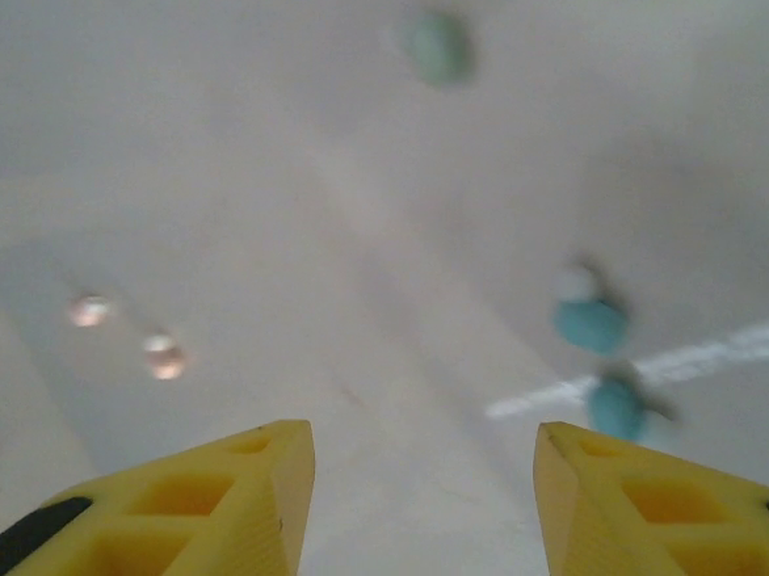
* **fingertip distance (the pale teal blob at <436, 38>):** 12.3 centimeters
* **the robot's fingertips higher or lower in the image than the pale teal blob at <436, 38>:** lower
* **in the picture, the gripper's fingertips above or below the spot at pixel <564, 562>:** above
